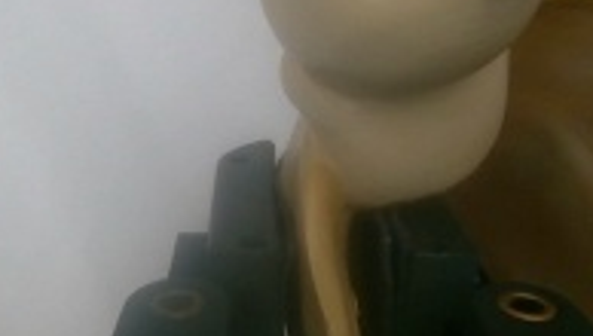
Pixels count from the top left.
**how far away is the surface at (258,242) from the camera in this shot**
8.2 cm

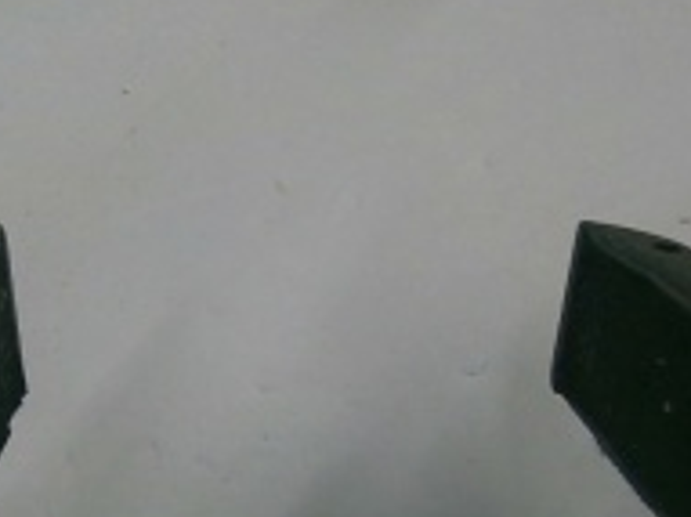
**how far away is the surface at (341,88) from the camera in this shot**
18.9 cm

